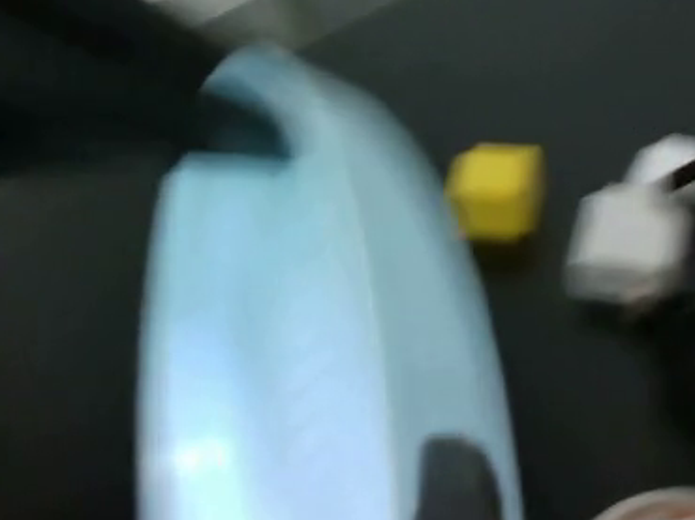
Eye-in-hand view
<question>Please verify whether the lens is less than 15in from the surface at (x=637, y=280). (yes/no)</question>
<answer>no</answer>
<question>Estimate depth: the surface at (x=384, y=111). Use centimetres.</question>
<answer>about 72.4cm</answer>
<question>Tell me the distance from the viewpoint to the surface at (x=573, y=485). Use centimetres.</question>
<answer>about 52.9cm</answer>
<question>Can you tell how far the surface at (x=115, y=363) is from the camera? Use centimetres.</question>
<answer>about 61.7cm</answer>
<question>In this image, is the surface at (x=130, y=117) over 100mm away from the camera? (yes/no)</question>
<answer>yes</answer>
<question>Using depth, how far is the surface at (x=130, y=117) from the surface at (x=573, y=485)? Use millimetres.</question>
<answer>about 363mm</answer>
